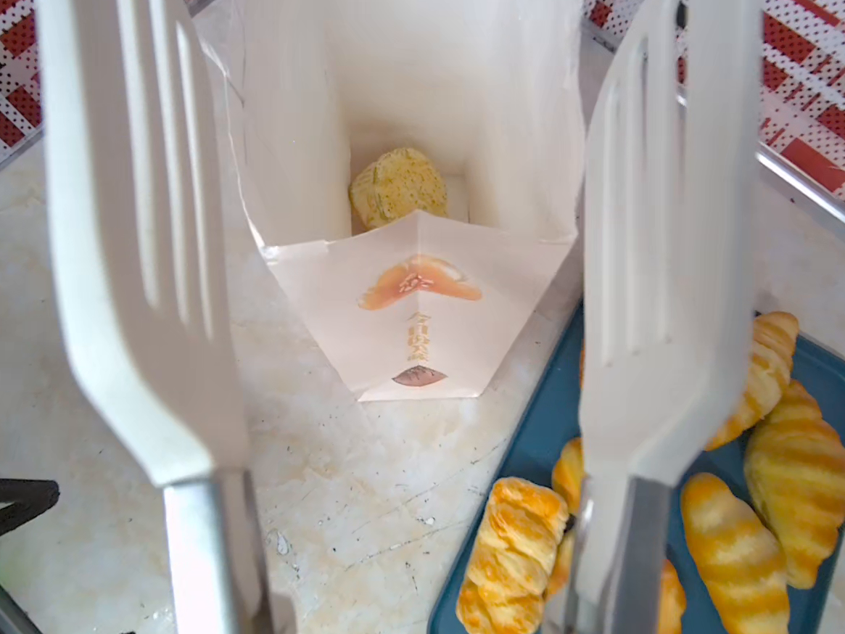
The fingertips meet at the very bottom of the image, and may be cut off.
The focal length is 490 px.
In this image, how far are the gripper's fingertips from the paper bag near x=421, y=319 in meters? It measures 0.167 meters.
